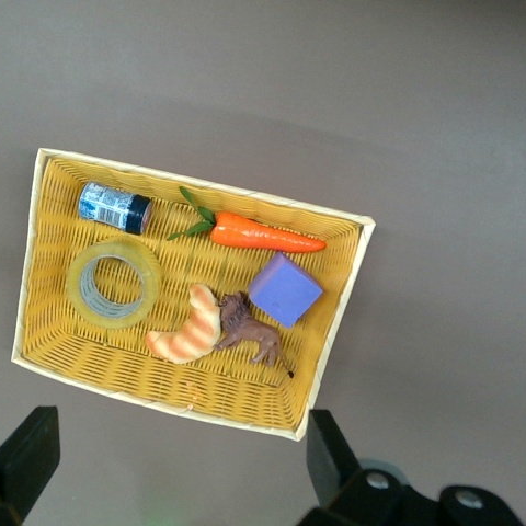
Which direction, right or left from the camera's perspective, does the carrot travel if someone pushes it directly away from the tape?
right
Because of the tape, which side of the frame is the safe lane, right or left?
right
